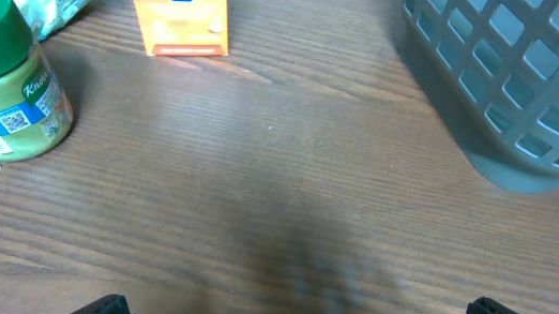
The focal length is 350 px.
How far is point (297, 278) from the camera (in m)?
0.203
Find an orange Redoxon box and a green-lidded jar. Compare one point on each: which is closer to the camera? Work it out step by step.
Orange Redoxon box: pixel (183, 24), depth ≈ 27.0 cm
Green-lidded jar: pixel (12, 113), depth ≈ 19.1 cm
Depths: 19.1 < 27.0
Closer to the camera: green-lidded jar
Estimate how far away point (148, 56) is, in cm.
28.7
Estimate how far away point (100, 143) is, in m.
0.234
